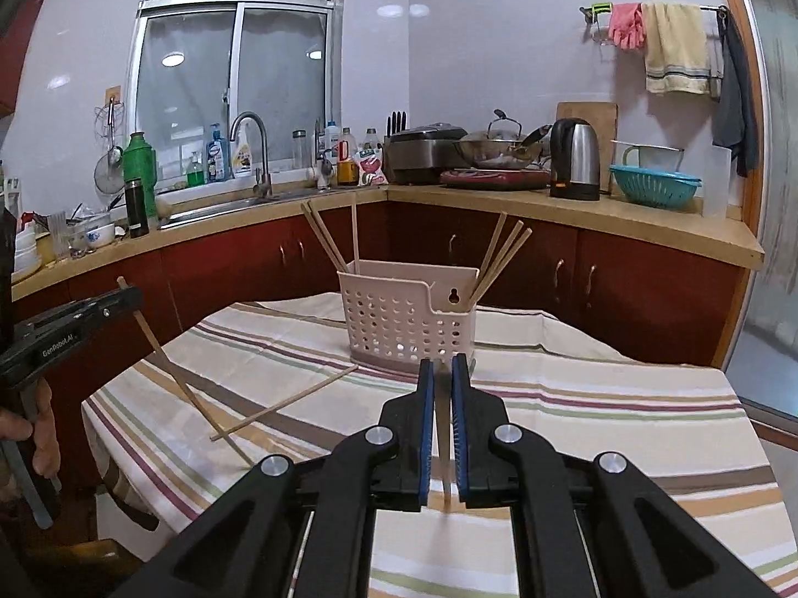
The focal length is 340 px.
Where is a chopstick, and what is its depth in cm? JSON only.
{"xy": [282, 404], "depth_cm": 39.2}
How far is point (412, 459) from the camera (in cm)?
7.0
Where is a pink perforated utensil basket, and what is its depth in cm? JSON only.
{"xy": [401, 320], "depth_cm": 43.4}
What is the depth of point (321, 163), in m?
1.394
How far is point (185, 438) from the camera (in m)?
0.305
